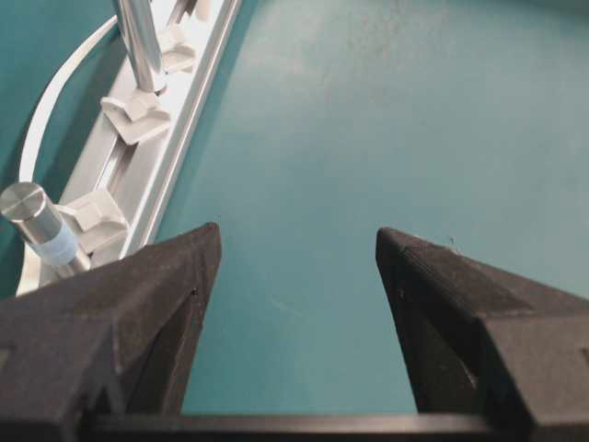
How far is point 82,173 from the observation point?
8.23 inches

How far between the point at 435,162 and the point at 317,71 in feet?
0.225

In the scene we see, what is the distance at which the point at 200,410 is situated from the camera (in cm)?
20.9

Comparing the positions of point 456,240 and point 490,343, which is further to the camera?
point 456,240

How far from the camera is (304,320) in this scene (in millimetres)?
225

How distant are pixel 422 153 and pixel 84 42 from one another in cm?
16.0

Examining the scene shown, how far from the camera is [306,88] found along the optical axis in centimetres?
26.8

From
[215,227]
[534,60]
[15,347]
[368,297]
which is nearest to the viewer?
[15,347]

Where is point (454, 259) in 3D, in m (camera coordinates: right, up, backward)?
(0.037, -0.009, -0.127)

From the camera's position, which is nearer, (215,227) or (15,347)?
(15,347)

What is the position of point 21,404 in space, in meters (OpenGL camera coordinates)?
(-0.034, -0.024, -0.075)

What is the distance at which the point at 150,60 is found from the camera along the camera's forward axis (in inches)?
8.24

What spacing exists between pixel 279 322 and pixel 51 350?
145 mm

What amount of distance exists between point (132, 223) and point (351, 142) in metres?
0.105

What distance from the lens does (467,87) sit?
27.4cm

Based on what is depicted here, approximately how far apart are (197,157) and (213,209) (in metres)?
0.025

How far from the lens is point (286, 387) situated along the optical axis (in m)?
0.215

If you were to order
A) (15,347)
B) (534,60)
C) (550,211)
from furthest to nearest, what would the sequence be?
(534,60) > (550,211) > (15,347)

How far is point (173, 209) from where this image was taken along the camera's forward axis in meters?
0.239

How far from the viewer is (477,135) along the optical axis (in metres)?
0.264

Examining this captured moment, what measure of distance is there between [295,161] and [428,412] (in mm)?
146

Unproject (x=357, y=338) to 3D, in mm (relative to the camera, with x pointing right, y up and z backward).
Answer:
(28, -46, -224)

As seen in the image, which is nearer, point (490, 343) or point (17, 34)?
point (490, 343)
